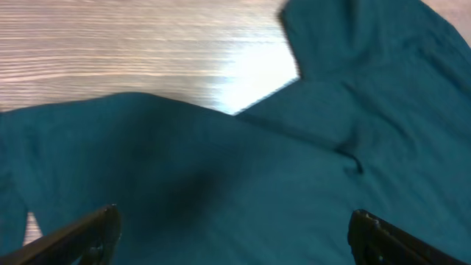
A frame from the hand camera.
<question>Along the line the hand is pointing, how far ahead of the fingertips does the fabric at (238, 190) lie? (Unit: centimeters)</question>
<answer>16.2 centimeters ahead.</answer>
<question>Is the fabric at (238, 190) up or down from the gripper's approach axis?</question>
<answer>Move the gripper down.</answer>
